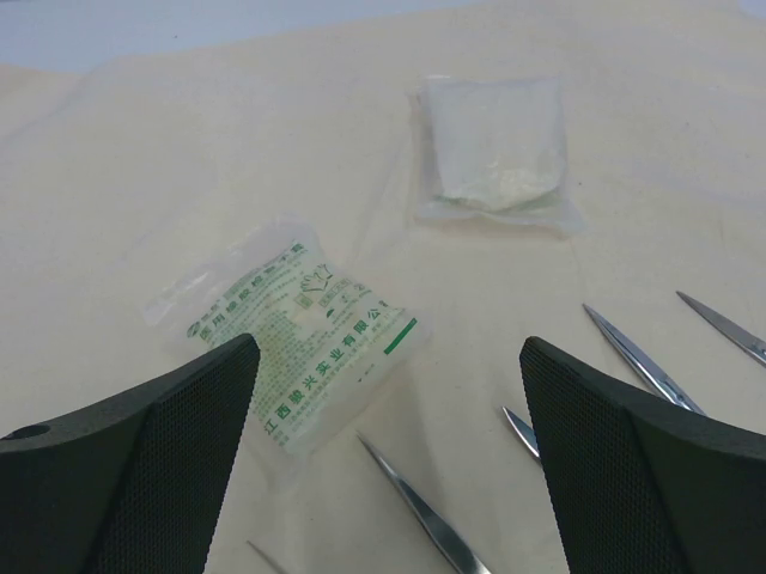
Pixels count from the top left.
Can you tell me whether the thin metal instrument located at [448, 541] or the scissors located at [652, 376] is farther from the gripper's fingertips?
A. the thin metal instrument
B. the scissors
B
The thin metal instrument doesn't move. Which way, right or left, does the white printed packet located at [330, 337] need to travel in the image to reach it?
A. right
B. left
A
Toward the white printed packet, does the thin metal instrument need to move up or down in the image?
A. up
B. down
A
